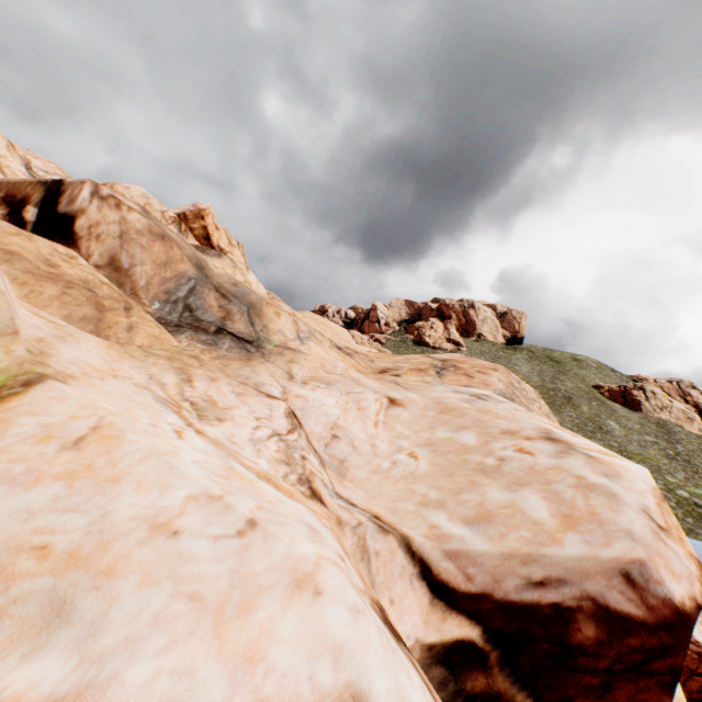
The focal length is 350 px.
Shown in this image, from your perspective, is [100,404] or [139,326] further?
[139,326]

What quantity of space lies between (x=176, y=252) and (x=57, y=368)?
6.67 meters

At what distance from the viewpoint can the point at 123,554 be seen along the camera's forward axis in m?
2.90

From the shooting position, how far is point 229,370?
9.00 metres

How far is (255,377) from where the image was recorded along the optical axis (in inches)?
358

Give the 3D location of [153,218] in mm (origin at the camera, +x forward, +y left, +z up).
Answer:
(11078, 6249, 4172)

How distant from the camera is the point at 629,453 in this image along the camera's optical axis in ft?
157

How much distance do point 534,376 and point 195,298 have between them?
76.2 metres

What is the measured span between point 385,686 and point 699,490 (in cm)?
5701

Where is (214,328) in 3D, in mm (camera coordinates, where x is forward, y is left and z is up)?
(10781, 4195, 691)

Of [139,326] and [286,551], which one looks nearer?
[286,551]

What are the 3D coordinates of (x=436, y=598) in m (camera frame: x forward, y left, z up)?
(5.34, -1.29, -3.76)

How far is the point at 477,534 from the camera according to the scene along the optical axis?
5941 millimetres

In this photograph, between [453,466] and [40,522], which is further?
[453,466]

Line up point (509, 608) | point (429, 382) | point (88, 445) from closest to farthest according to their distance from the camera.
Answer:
1. point (88, 445)
2. point (509, 608)
3. point (429, 382)

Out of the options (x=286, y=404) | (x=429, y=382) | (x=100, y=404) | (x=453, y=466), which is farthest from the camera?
(x=429, y=382)

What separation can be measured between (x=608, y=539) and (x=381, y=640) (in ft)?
15.3

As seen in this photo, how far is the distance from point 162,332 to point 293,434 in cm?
473

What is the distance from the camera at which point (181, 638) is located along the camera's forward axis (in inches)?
91.8

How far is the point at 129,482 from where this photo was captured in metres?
3.49

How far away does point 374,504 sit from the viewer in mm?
6777

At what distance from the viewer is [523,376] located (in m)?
72.1

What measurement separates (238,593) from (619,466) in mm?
7967
